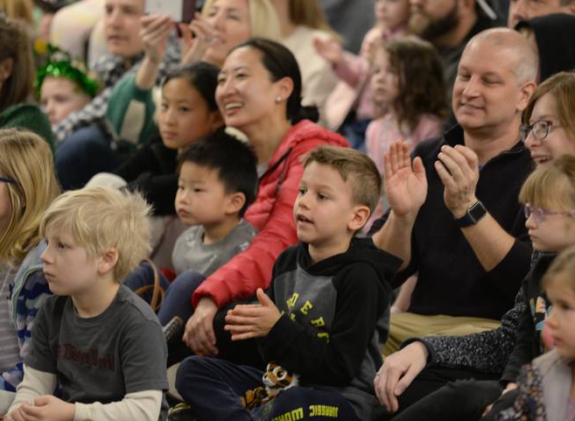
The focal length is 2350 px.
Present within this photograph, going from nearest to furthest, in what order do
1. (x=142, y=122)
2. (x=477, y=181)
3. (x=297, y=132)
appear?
(x=477, y=181) < (x=297, y=132) < (x=142, y=122)

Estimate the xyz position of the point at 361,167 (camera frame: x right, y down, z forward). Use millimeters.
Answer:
(209, -120, 6583)

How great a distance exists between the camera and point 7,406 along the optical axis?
20.6ft

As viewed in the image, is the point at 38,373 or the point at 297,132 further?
the point at 297,132

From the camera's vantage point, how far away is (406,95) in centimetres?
972

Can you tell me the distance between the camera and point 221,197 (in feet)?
25.6

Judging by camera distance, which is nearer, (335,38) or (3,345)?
(3,345)

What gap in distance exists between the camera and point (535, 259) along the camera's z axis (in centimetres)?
609

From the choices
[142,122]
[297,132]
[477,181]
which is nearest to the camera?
[477,181]

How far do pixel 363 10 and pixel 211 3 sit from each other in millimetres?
3634

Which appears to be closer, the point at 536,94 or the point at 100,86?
the point at 536,94

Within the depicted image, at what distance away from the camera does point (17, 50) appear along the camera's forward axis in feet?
29.8

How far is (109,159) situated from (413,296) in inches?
120

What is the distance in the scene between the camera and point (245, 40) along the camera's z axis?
9057mm

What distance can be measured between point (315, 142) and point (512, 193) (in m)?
1.30

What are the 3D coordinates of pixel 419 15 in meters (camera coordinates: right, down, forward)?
(0.59, -0.86, 10.39)

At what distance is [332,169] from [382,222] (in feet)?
2.63

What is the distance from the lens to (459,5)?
1017cm

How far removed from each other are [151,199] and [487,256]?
8.40ft

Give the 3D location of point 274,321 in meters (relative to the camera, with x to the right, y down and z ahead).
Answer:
(-0.03, 0.30, 6.25)

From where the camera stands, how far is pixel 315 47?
10885 millimetres

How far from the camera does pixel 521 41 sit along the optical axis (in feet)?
22.8

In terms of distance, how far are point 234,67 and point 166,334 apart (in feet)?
4.11
